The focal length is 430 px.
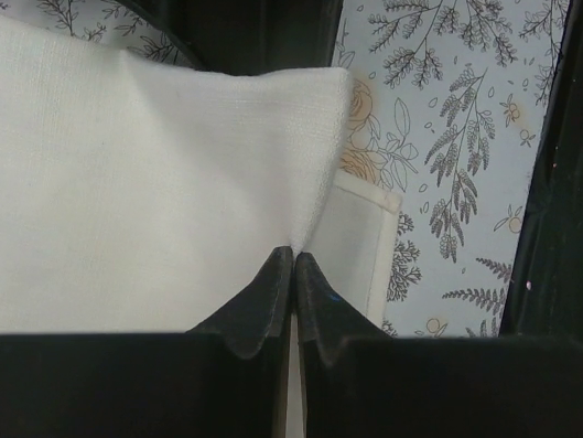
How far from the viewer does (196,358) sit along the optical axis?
0.03 meters

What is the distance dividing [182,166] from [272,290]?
10.1 centimetres

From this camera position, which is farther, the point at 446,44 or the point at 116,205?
the point at 446,44

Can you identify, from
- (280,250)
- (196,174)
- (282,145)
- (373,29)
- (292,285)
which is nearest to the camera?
(292,285)

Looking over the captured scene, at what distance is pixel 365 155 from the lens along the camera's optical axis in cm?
22.4

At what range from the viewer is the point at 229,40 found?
6.43 inches

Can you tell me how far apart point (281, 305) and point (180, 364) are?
6.3 centimetres

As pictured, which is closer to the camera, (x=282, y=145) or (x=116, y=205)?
(x=282, y=145)

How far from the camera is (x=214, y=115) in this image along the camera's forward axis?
171mm

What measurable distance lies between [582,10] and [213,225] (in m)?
0.26

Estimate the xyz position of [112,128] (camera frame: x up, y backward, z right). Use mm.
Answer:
(40, -190, -79)

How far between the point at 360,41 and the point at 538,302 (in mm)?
173

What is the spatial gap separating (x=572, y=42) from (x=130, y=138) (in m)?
0.26

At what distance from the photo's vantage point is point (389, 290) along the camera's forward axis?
0.22 m

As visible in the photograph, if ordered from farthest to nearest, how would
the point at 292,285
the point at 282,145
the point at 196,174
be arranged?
the point at 196,174 → the point at 282,145 → the point at 292,285

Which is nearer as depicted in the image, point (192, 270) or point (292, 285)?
point (292, 285)

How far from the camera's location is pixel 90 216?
0.630ft

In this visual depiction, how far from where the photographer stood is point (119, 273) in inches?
7.56

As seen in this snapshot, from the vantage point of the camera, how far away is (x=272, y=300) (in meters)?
0.10

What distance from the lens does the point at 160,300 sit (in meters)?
0.19

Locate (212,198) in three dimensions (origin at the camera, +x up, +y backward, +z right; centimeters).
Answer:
(0.9, -18.3, -3.3)

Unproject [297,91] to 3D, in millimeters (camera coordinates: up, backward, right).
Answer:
(47, -157, 2)

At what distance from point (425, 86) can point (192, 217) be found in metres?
0.14
